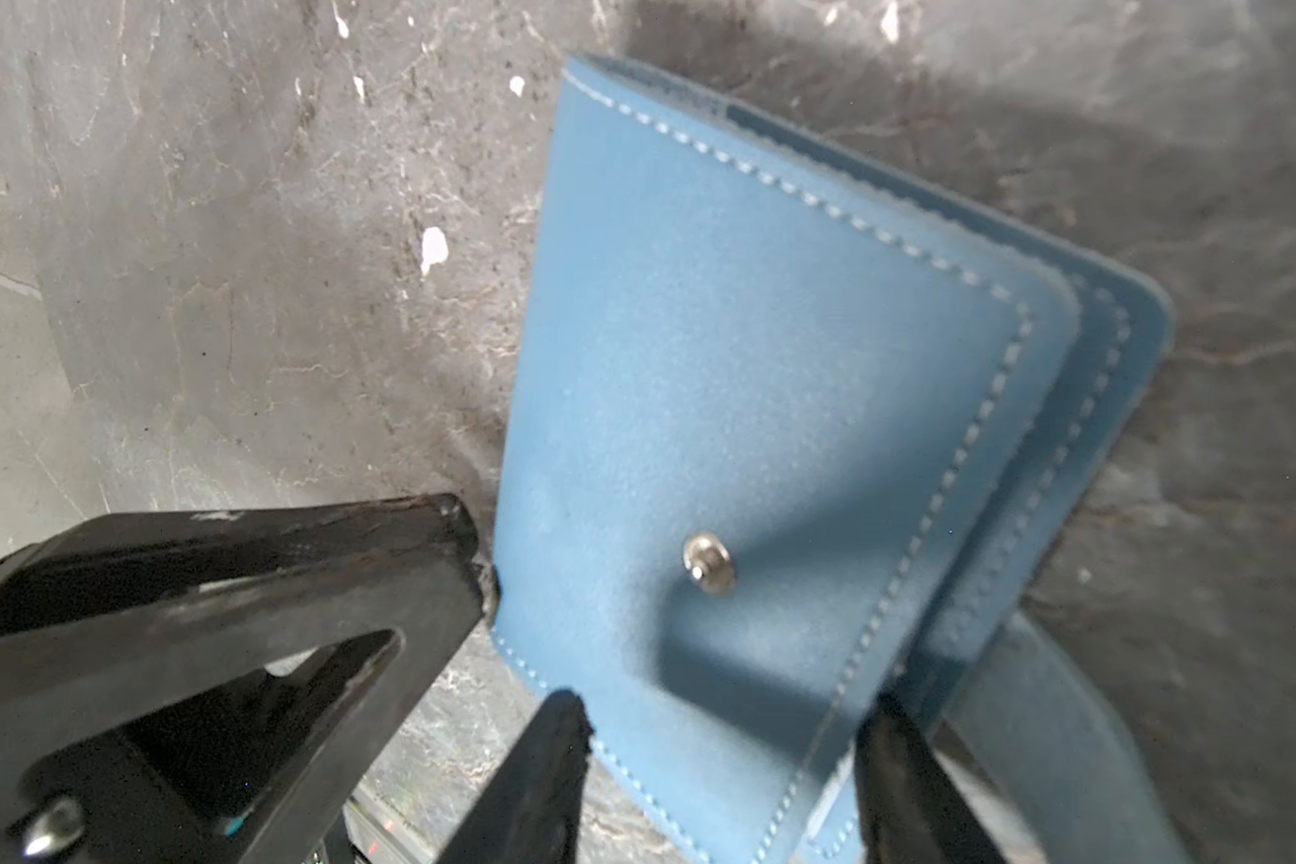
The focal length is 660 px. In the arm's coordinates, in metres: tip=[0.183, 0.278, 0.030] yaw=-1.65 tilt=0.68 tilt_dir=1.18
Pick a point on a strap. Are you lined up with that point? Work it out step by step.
Strap: at (1047, 738)
Going straight down, the gripper lands at: (725, 717)
Gap right in the image ≈ 0.039 m
Gap up in the image ≈ 0.011 m (as if seen from straight overhead; perspective puts the point's pixel below the landing spot)
Image right, in the arm's axes = (cos(yaw), sin(yaw)) = (cos(-1.65), sin(-1.65)) = (-0.079, -0.997)
Image up, in the arm's axes = (-sin(yaw), cos(yaw)) = (0.997, -0.079)
Move = gap right × image right + gap up × image up = 0.039 × (-0.079, -0.997) + 0.011 × (0.997, -0.079) = (0.008, -0.040) m
Goal = tip + move = (0.183, 0.278) + (0.008, -0.040) = (0.191, 0.238) m
Length of the move = √(0.008² + (-0.040)²) = 0.041 m
Lined up (within 0.02 m)? 0.041 ≥ 0.02, so no
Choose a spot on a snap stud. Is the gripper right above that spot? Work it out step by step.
Snap stud: at (708, 563)
Going straight down, the gripper lands at: (725, 717)
Gap right in the image ≈ -0.003 m
Gap up in the image ≈ 0.023 m
Image right, in the arm's axes = (cos(yaw), sin(yaw)) = (cos(-1.65), sin(-1.65)) = (-0.079, -0.997)
Image up, in the arm's axes = (-sin(yaw), cos(yaw)) = (0.997, -0.079)
Move = gap right × image right + gap up × image up = -0.003 × (-0.079, -0.997) + 0.023 × (0.997, -0.079) = (0.023, 0.001) m
Goal = tip + move = (0.183, 0.278) + (0.023, 0.001) = (0.206, 0.279) m
Length of the move = √(0.023² + 0.001²) = 0.023 m
Lined up (within 0.02 m)? 0.023 ≥ 0.02, so no
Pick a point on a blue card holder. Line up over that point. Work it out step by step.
Blue card holder: at (741, 387)
Going straight down, the gripper lands at: (725, 717)
Gap right in the image ≈ 0.002 m
Gap up in the image ≈ 0.047 m
Image right, in the arm's axes = (cos(yaw), sin(yaw)) = (cos(-1.65), sin(-1.65)) = (-0.079, -0.997)
Image up, in the arm's axes = (-sin(yaw), cos(yaw)) = (0.997, -0.079)
Move = gap right × image right + gap up × image up = 0.002 × (-0.079, -0.997) + 0.047 × (0.997, -0.079) = (0.047, -0.006) m
Goal = tip + move = (0.183, 0.278) + (0.047, -0.006) = (0.230, 0.272) m
Length of the move = √(0.047² + (-0.006)²) = 0.047 m
Lined up to begin with (within 0.02 m)? 0.047 ≥ 0.02, so no
